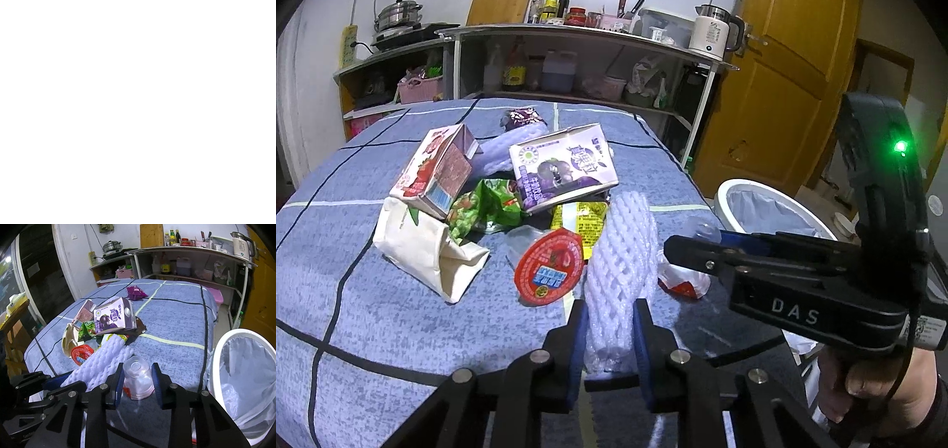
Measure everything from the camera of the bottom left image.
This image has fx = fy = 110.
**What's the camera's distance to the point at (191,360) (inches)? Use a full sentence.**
The range from the camera to the point at (191,360) is 5.4 inches.

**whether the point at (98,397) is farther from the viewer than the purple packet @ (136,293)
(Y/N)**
N

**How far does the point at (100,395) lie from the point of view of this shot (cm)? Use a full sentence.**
The distance between the lens and the point at (100,395) is 6.7 centimeters.

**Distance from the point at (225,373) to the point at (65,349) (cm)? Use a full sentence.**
The vector from the point at (65,349) to the point at (225,373) has a length of 38.8 centimeters.

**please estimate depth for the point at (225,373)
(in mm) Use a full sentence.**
From where the picture was taken, the point at (225,373) is about 201 millimeters away.

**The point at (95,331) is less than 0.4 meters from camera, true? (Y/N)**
Y

